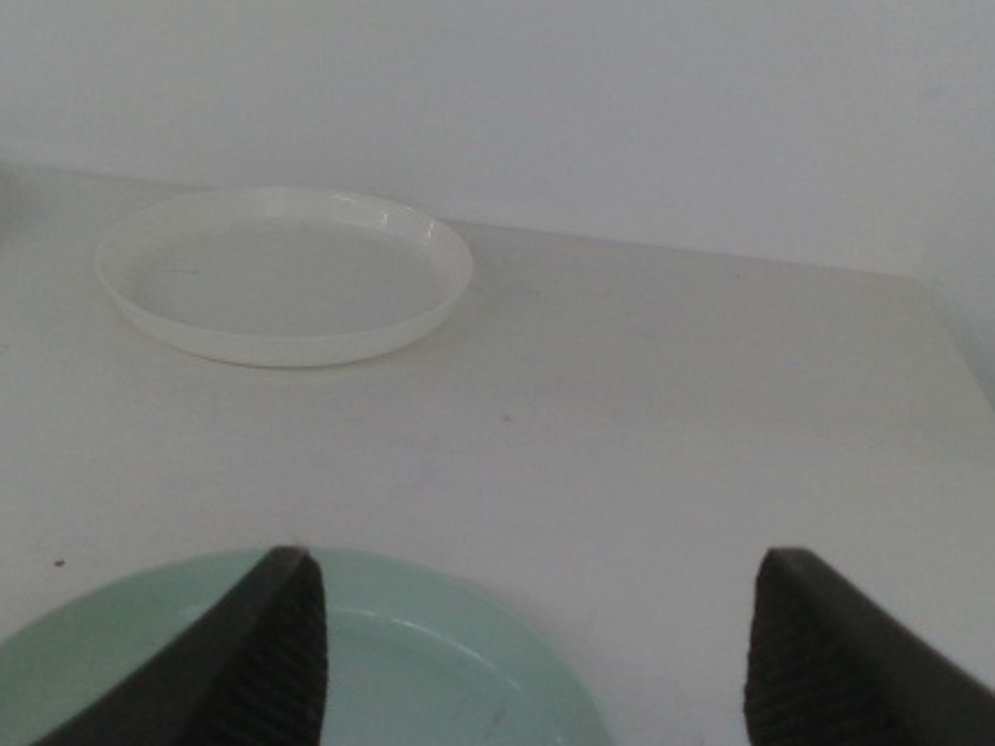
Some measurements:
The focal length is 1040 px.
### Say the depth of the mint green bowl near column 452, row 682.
~30.4 cm

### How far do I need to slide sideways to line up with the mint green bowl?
Left by 1.6 cm

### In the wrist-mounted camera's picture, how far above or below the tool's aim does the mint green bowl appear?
Down by 12.6 cm

